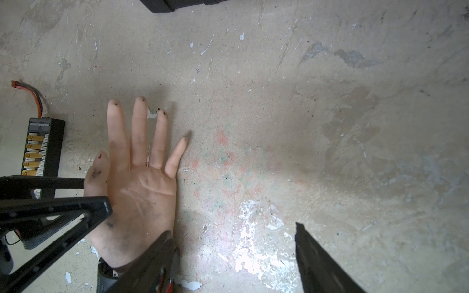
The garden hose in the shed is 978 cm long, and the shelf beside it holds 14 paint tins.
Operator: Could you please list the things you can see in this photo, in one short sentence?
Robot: There is an open hand, a dark device with a row of yellowish parts, a short wire, and gripper jaws over a worn grey surface.
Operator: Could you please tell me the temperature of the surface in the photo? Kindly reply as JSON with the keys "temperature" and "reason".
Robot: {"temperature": null, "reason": "I can't tell the temperature of the surface from a photo."}
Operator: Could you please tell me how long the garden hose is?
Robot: 978 cm
Operator: Estimate how far the point located at column 40, row 124 sits to the left or right of the gripper tips. Use cm. Format: JSON Count left as positive.
Robot: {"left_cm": 33.8}
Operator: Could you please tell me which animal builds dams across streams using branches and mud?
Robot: The beaver
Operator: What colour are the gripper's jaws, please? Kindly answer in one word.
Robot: Black
